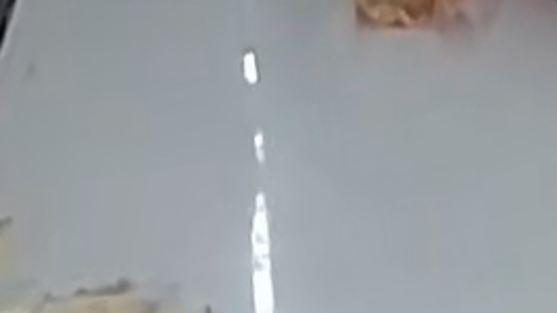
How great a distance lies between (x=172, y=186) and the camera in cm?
51.9

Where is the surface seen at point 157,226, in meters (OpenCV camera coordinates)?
(-0.042, 0.024, 0.518)

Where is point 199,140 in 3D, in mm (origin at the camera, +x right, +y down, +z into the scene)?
(-27, -5, 505)

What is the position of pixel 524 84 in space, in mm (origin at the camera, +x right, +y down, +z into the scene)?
(81, -24, 485)

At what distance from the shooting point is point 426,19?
0.54 meters

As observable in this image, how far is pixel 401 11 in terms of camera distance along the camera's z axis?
1.737ft

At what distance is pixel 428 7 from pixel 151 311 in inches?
7.95

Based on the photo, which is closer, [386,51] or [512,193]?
[512,193]

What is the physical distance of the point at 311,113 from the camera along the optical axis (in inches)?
18.86

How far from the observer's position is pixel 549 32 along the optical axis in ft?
1.69

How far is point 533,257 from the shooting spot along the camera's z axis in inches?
16.62

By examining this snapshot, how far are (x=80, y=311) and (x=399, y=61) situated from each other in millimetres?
171

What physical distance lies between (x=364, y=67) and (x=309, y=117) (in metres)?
0.04

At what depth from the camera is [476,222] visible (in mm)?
430

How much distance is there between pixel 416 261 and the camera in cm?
41.9

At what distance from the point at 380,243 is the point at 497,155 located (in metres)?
0.06

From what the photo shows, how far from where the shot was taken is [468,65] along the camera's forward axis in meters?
0.50

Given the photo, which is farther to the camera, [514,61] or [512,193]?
[514,61]

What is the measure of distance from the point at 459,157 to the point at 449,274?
5.2 centimetres

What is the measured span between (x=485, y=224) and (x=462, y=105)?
5.9 cm
